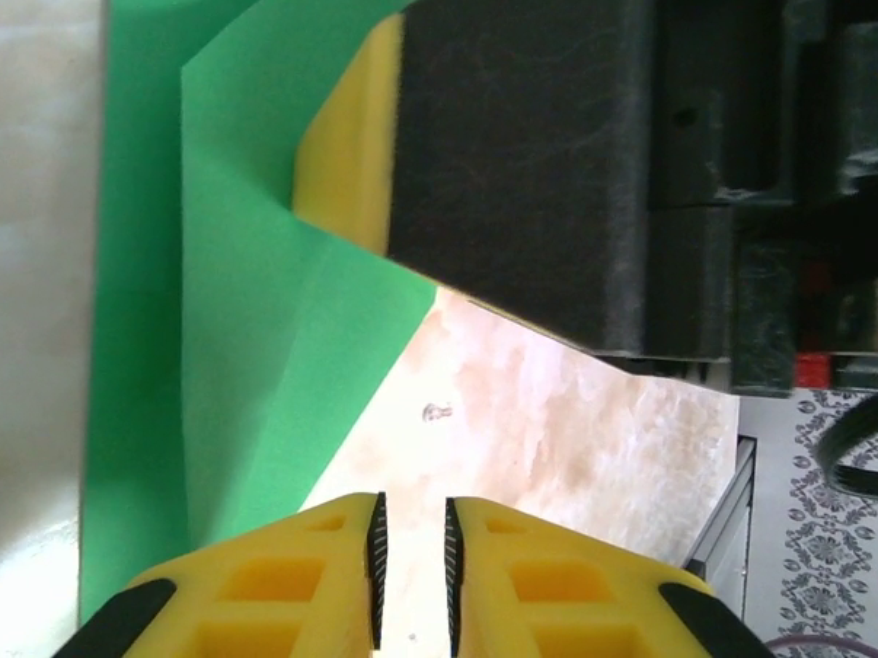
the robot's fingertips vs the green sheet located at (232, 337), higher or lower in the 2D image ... lower
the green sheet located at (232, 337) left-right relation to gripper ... left
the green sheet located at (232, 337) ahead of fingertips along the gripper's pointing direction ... 0.04 m
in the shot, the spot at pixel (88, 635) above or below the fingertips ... below
